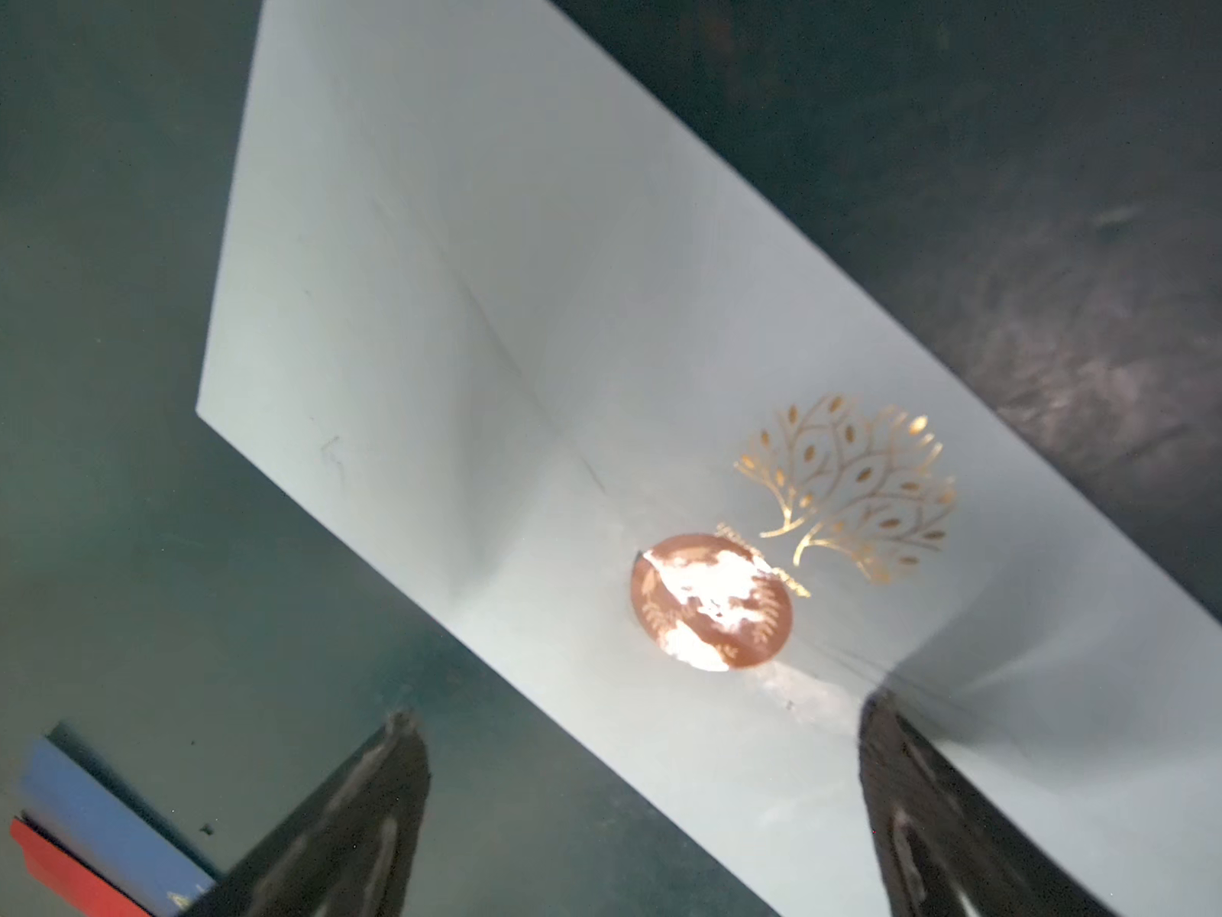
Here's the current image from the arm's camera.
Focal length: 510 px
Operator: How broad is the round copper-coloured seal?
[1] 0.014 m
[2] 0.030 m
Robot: 2
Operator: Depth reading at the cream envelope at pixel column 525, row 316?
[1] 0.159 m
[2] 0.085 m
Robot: 2
